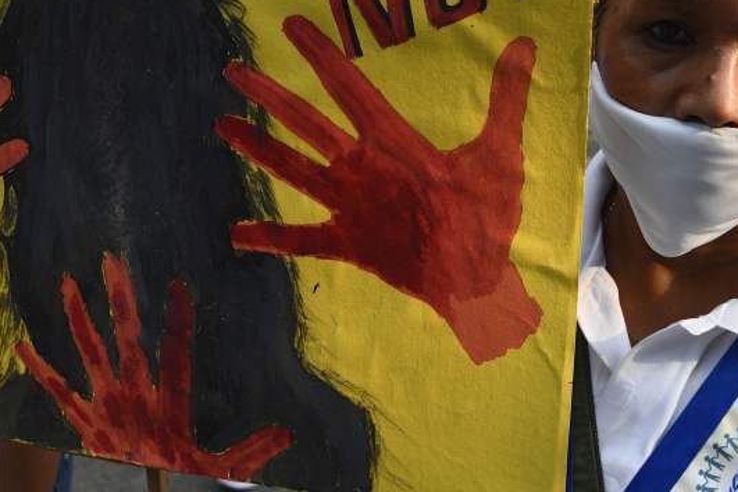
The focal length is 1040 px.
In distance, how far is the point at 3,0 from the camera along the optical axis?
3.75 feet

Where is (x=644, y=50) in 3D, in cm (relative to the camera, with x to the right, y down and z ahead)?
(29, -20, 112)

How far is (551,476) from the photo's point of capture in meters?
1.04

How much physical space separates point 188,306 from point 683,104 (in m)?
0.57

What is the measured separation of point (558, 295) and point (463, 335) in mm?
102

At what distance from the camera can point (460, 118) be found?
1017 millimetres

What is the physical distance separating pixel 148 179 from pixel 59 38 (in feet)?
0.61

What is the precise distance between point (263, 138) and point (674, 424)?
53 cm

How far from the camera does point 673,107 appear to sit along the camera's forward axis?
1107mm

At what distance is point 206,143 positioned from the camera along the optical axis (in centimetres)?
112

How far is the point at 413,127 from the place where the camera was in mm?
1036

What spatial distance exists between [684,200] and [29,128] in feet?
2.39

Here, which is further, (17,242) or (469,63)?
(17,242)

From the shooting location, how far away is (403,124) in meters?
1.04

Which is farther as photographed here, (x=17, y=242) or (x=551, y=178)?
(x=17, y=242)

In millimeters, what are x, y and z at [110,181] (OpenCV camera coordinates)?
(-292, -73, 1159)

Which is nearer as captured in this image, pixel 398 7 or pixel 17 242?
pixel 398 7

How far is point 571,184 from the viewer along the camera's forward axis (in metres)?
1.01

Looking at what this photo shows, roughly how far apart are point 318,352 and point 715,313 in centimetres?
43

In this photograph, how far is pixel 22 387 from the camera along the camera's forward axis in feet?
4.08

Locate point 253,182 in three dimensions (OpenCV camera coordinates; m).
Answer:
(-0.12, -0.07, 1.11)
